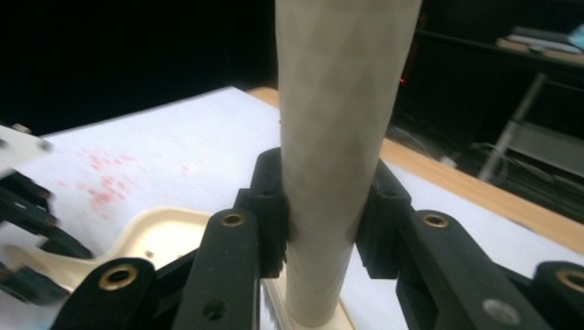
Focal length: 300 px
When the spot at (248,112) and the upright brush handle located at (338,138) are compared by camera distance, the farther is the spot at (248,112).
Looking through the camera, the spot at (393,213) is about eight centimetres away.
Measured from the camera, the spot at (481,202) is forty-one centimetres away.
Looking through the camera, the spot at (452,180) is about forty-five centimetres away.
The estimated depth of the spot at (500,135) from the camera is one hundred forty-one centimetres.
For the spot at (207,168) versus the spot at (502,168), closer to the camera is the spot at (207,168).
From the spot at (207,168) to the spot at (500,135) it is one hundred fifty centimetres.
